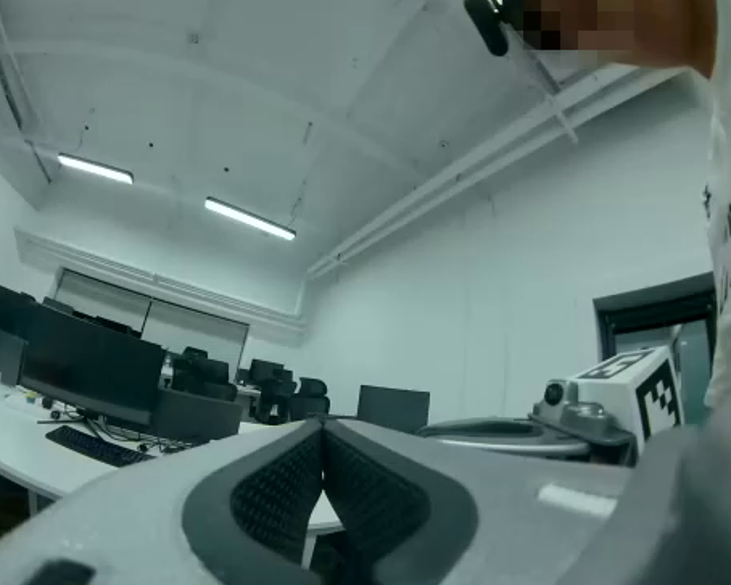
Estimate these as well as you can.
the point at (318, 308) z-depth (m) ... 4.3
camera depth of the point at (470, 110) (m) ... 1.9
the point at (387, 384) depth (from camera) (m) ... 2.4
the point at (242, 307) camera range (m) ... 3.6
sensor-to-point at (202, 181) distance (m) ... 2.8
